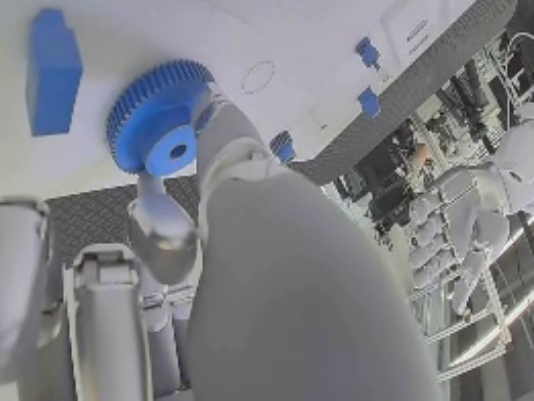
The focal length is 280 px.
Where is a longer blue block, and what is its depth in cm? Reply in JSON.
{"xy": [54, 70], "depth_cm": 5.7}
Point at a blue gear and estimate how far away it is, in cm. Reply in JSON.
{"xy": [150, 129], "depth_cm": 11.9}
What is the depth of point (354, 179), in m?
1.784
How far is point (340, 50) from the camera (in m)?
0.178
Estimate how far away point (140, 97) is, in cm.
11.1
